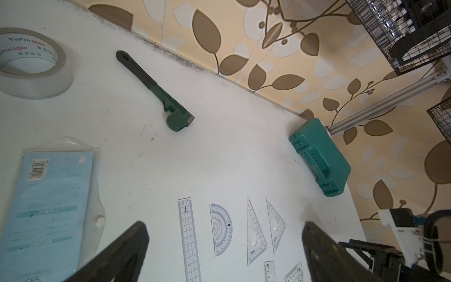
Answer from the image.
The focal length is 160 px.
### Operator question: how far should I jog the arm left/right and up/down to center on the straight ruler at pixel (188, 236)?
For the TCP to aim directly at the straight ruler at pixel (188, 236), the required in-plane correction is 69 mm to the left and 196 mm down.

### How far would my fingertips travel in a straight line to get to the blue ruler set pack at pixel (48, 195)?
The straight-line distance between the gripper tips and the blue ruler set pack at pixel (48, 195) is 284 mm.

